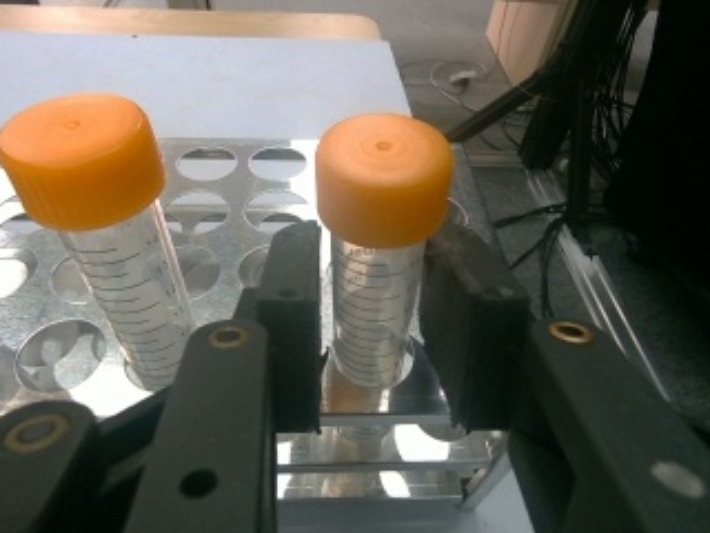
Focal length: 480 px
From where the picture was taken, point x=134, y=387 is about 100 millimetres away.
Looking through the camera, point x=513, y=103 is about 1350 millimetres away.
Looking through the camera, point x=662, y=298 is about 1141 millimetres away.
